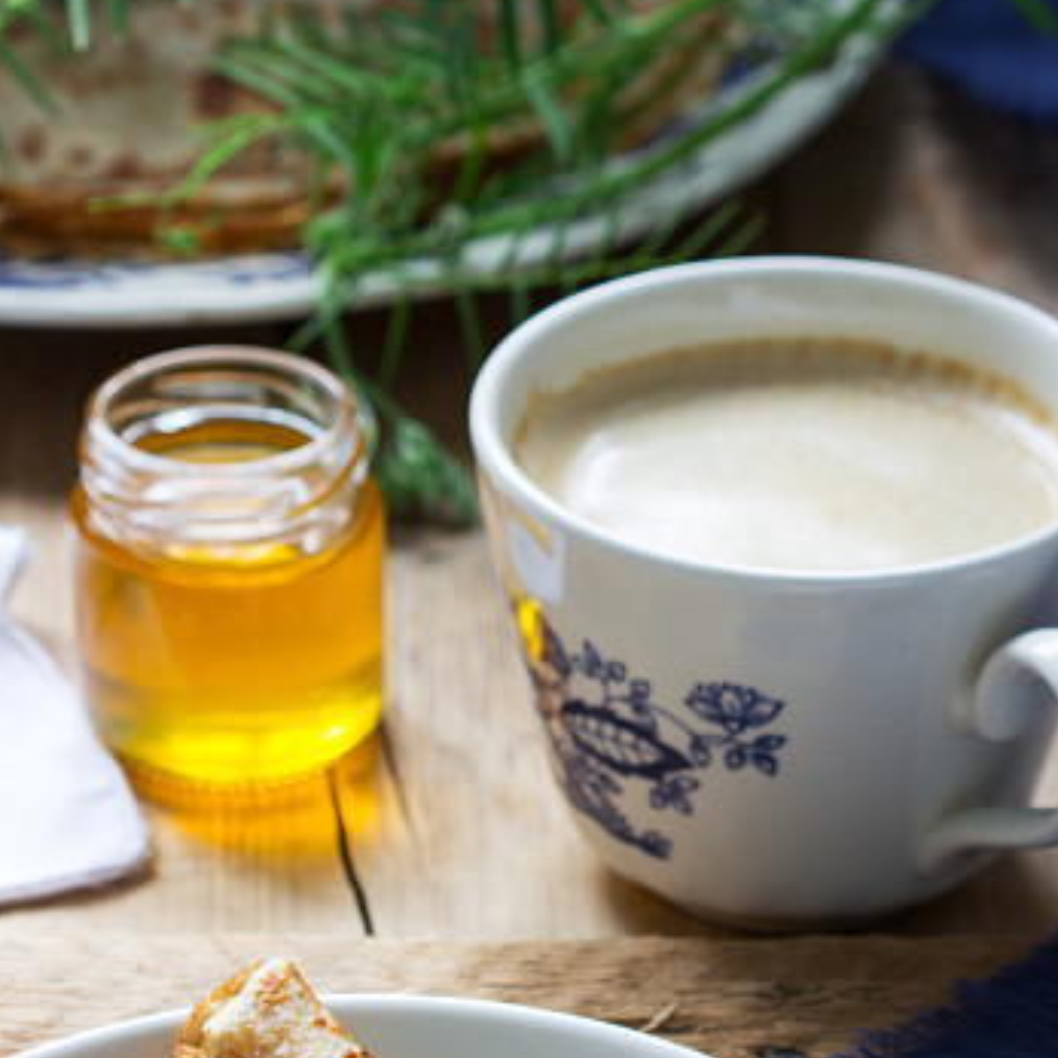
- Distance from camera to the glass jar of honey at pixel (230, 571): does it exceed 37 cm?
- yes
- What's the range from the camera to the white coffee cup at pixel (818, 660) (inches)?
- about 23 in
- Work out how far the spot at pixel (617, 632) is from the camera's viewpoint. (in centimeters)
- about 59 cm
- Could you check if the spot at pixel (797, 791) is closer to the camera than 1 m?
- yes
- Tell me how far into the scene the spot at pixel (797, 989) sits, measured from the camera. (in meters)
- about 0.60 m
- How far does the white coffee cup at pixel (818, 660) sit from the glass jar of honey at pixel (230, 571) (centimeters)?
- about 10 cm
